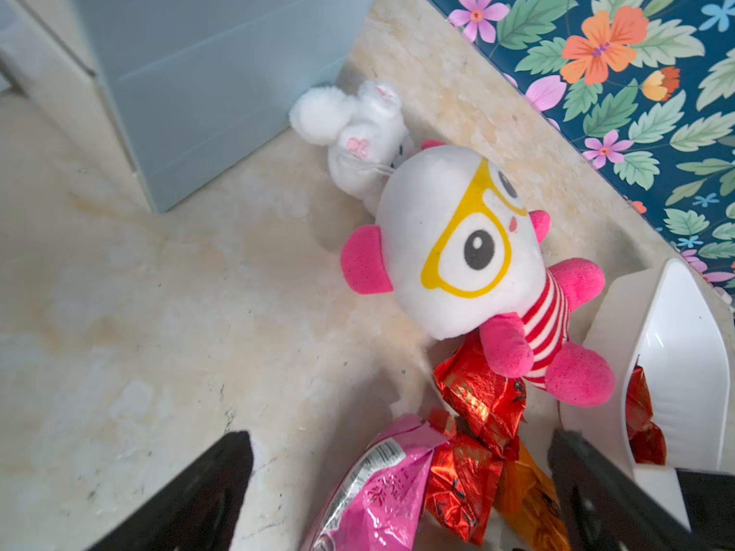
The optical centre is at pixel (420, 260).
Relative to the camera, what is the 3D location of the plush doll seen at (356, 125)? Give three values in millimetres along the axes x right, y down, z forward. -> (-31, -80, 195)
Assuming camera axes x right, y down, z forward, what's the position vector of the red sachet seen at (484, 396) with respect to the gripper fingertips, in millimetres? -> (53, 36, 130)
